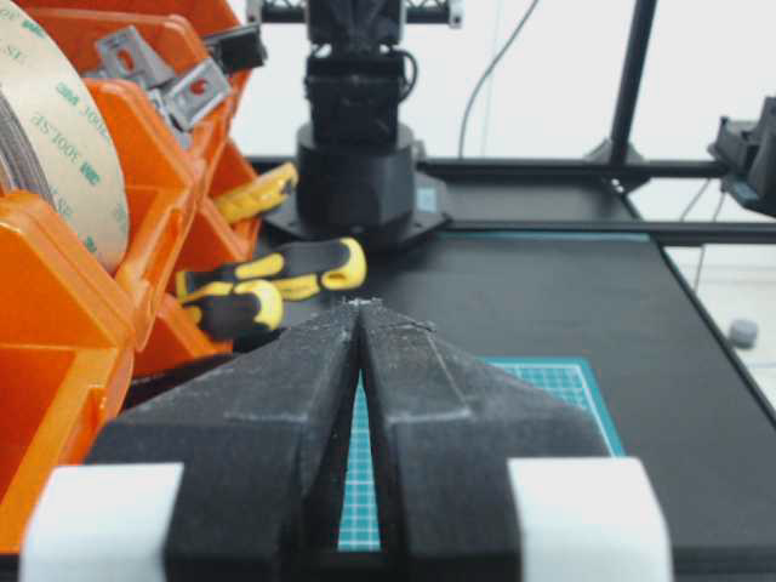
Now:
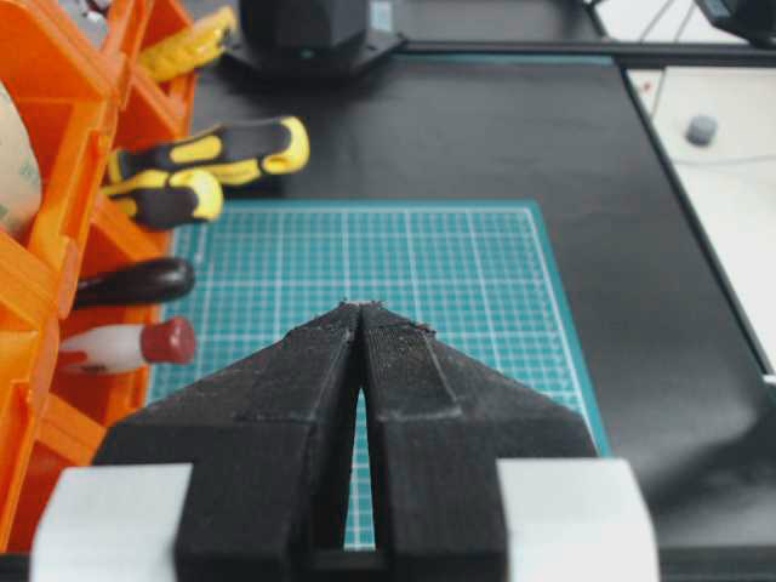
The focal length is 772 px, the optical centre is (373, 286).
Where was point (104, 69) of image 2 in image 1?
[188, 165]
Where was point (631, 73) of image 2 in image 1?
[669, 250]
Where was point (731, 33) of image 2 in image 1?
[763, 214]
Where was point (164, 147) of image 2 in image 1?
[228, 266]
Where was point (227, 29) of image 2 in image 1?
[289, 181]
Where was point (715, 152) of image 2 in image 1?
[759, 353]
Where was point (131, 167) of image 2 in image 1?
[197, 283]
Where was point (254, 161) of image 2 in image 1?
[313, 277]
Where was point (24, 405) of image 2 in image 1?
[97, 411]
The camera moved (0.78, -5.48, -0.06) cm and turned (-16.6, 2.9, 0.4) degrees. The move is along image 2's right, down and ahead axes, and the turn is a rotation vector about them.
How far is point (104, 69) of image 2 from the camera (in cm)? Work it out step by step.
In image 1: (188, 165)
Lens distortion: small
With the camera's turn undone = (188, 165) rotated by (16.6, -2.9, -0.4) degrees = (124, -84)
Shift in y = -84 - 69 = -153 px
Pixels from centre = -84 - 286 = -370 px
Depth = (focal length × move down - pixels from centre × move ahead) / shift = (772 × (-5.48) - (-370) × (-0.06)) / (-153) = (-4230.56 - 22.2) / (-153) = -4252.76 / (-153) = 27.8 cm
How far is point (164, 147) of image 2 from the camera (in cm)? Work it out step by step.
In image 1: (228, 266)
Lens distortion: small
With the camera's turn undone = (228, 266) rotated by (16.6, -2.9, -0.4) degrees = (177, 34)
Shift in y = 34 - 147 = -113 px
Pixels from centre = 34 - 286 = -252 px
Depth = (focal length × move down - pixels from centre × move ahead) / shift = (772 × (-5.48) - (-252) × (-0.06)) / (-113) = (-4230.56 - 15.12) / (-113) = -4245.68 / (-113) = 37.6 cm
